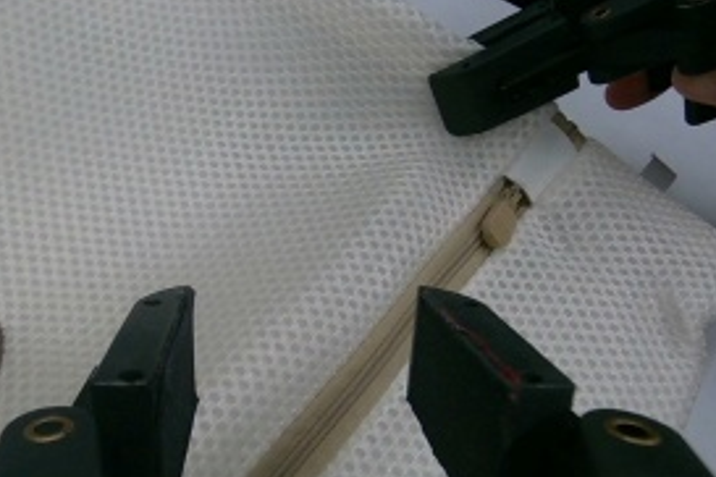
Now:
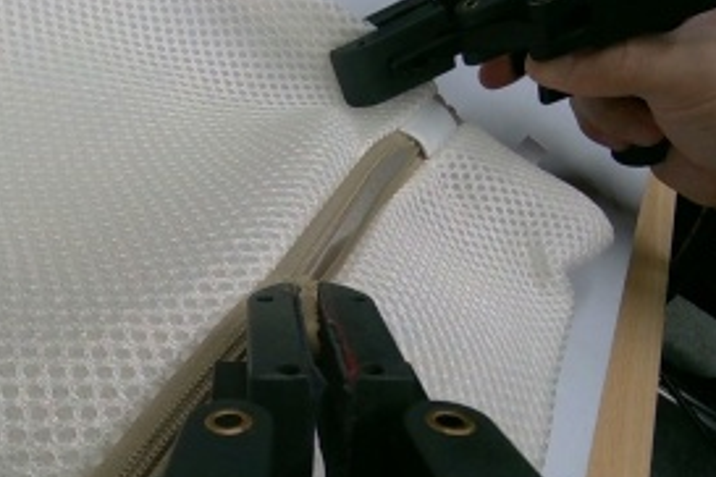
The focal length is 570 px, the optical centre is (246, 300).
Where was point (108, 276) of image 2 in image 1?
hidden
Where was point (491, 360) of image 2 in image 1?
hidden
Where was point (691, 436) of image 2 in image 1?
out of view
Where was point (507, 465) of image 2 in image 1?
on the gripper
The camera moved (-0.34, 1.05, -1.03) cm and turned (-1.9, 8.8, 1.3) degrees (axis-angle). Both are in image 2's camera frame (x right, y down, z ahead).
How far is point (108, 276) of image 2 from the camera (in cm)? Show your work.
Same point in image 1: hidden, so can't triangulate
Depth by eye ≈ 14.7 cm
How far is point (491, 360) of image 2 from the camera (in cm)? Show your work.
Same point in image 1: hidden, so can't triangulate
Depth by eye ≈ 18.1 cm
